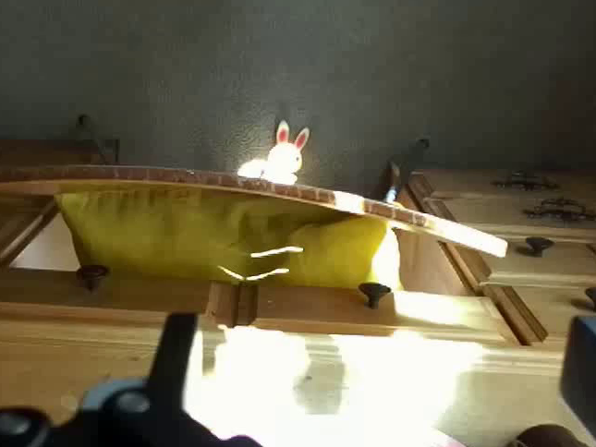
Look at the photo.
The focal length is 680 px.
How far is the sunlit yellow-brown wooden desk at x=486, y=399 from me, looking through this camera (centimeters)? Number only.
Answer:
57.9
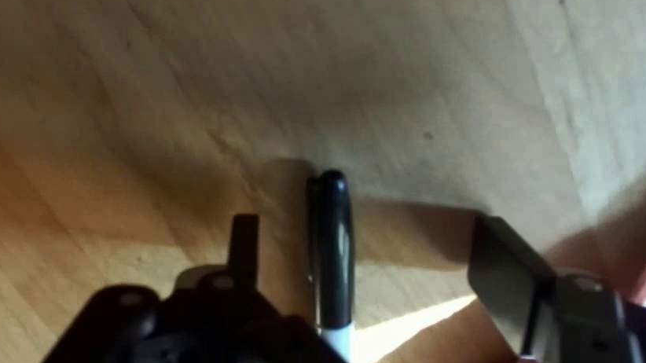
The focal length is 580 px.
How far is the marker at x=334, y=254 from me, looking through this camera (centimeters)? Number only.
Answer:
16.7
